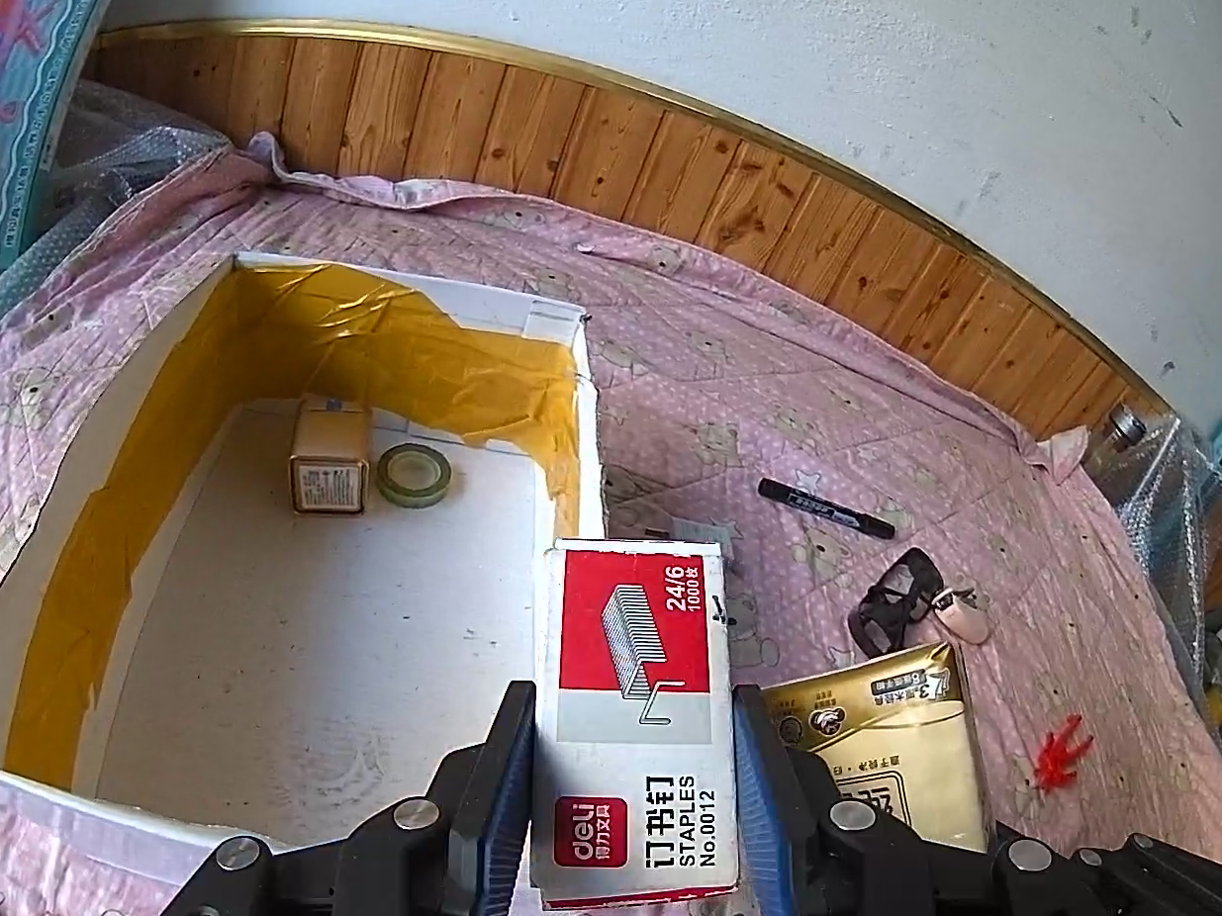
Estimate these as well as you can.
In terms of width, is the white box located at (635, 811) smaller than 6 cm?
Yes
To be at the white box located at (635, 811), must the cardboard container located at (190, 664) go farther from the camera or closer to it?
Closer
Answer right or left: where is the cardboard container located at (190, 664) relative to the white box located at (635, 811) in the photo?
Left
